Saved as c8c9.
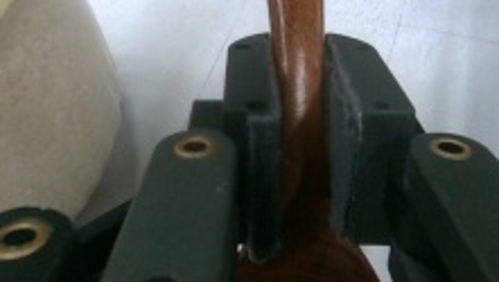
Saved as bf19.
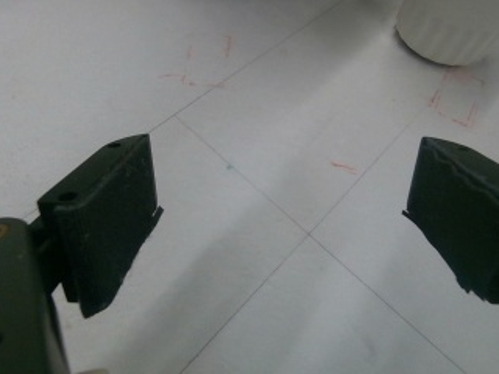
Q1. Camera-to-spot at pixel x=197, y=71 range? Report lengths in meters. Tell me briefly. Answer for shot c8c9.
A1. Around 0.272 m.

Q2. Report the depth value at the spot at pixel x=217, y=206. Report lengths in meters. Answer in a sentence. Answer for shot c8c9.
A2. I'd estimate 0.068 m.

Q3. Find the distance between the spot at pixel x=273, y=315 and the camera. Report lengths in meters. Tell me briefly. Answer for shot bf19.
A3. 0.132 m from the camera.

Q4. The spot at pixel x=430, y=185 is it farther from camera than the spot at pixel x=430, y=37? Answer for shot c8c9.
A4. no

